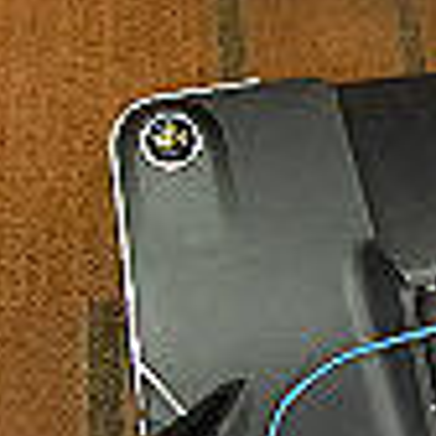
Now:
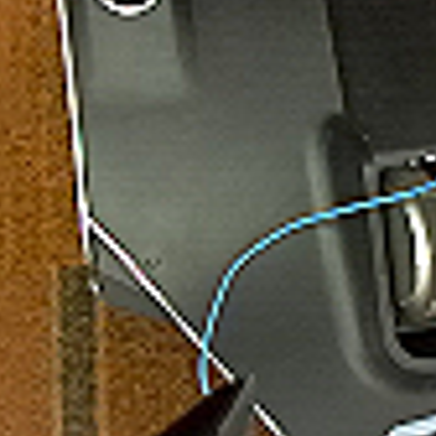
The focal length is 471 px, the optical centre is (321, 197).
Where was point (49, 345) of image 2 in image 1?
[78, 381]
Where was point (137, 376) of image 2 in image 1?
hidden
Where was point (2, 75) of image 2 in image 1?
[40, 126]
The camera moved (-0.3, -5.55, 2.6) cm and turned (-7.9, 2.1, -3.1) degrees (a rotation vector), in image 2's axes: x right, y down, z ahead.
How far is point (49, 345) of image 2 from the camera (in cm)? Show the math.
In image 1: (78, 381)
Lens distortion: small
Corrected for the turn = (78, 381) rotated by (7.9, -2.1, 3.1) degrees = (59, 299)
Disparity in y = 299 − 345 = -46 px
Pixels from centre = 299 − 197 = 102 px
Depth = (focal length × move down − pixels from centre × move ahead) / disparity = (471 × (-5.55) − 102 × 2.6) / (-46) = (-2614.05 − 265.2) / (-46) = -2879.25 / (-46) = 62.6 cm
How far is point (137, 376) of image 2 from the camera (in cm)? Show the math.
In image 1: hidden, so can't triangulate
Estimated depth ≈ 64.9 cm
